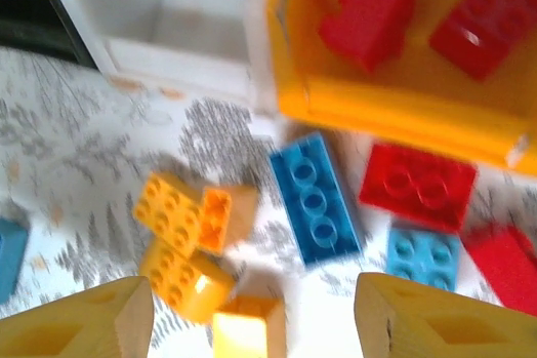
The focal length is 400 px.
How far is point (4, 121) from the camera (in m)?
0.331
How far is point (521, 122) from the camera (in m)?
0.154
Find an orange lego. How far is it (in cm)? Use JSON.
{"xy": [192, 284], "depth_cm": 23.7}
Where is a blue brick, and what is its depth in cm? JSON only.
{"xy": [1, 238], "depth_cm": 29.7}
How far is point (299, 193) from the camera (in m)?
0.215
